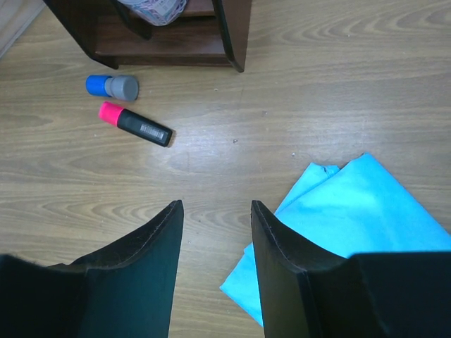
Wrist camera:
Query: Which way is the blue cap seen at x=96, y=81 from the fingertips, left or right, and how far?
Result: left by 16.3 cm
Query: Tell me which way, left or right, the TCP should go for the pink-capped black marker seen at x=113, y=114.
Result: left
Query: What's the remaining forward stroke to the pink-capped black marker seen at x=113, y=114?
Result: 20.9 cm
